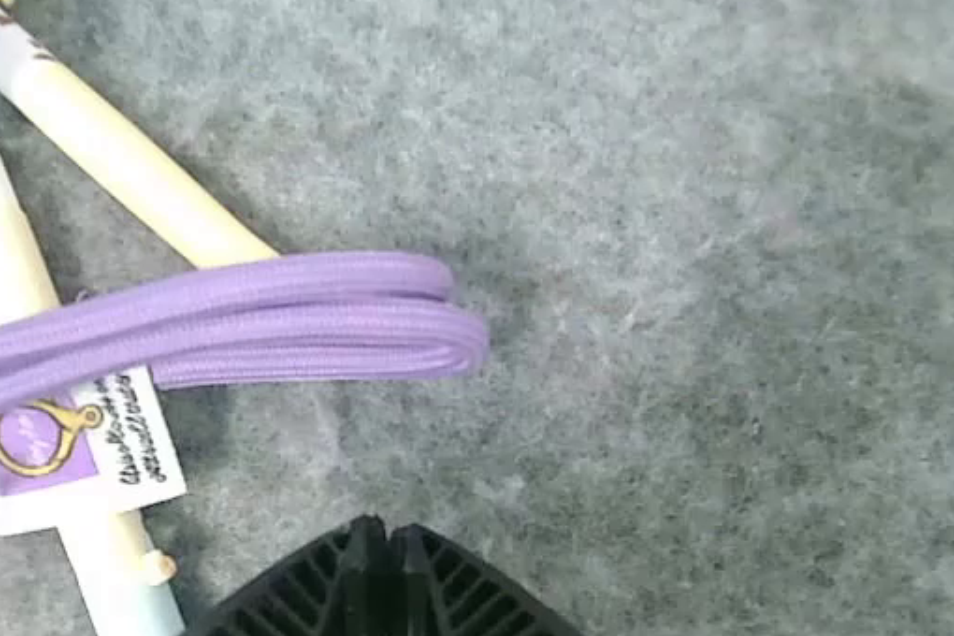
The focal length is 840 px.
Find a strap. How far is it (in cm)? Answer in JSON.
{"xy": [178, 341], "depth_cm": 12.5}
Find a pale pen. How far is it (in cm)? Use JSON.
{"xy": [19, 275], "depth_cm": 14.6}
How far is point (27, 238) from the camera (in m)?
0.149
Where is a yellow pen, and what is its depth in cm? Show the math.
Pixel: (120, 152)
Edges: (78, 166), (125, 118)
Span in the image = sqrt((125 - 78)^2 + (166 - 118)^2) = 67 px
Real span: about 1.2 cm
Depth = focal length * real span / span in the image = 840 * 1.2 / 67 = 15.0 cm
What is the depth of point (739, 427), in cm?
14.1
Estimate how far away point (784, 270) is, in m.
0.146
